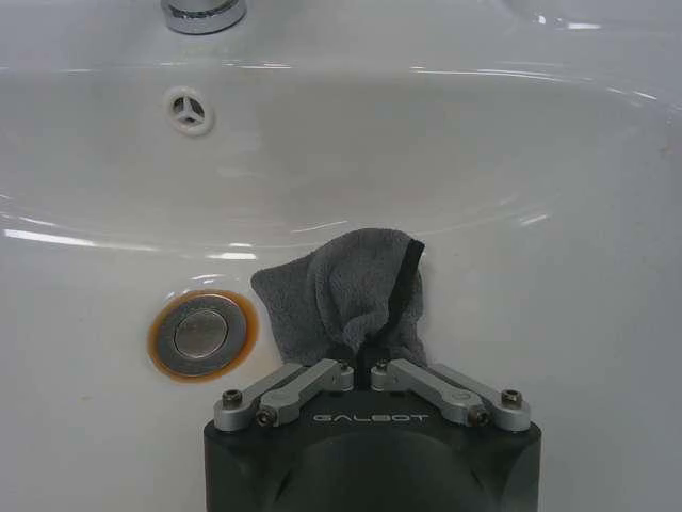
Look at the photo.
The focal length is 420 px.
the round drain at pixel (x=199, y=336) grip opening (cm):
5.8
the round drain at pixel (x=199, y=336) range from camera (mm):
259
